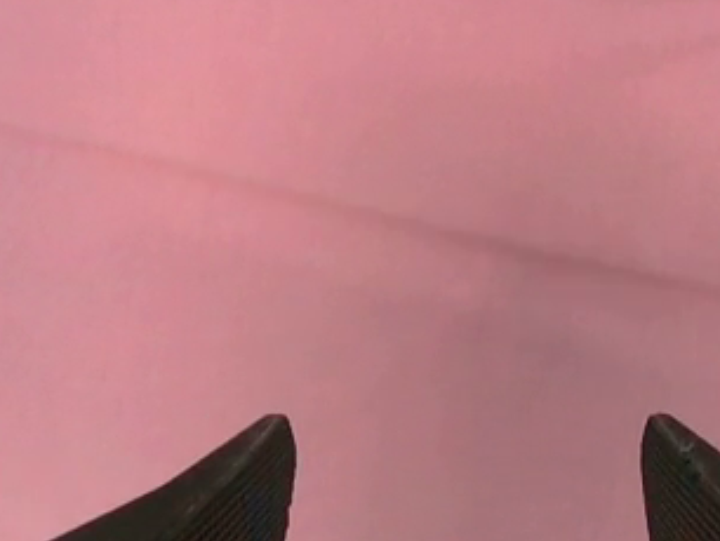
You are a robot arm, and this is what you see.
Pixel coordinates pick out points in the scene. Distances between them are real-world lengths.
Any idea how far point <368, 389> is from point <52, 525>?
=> 11 cm
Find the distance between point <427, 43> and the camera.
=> 25 cm
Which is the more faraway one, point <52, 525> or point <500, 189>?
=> point <52, 525>
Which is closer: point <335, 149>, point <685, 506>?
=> point <685, 506>
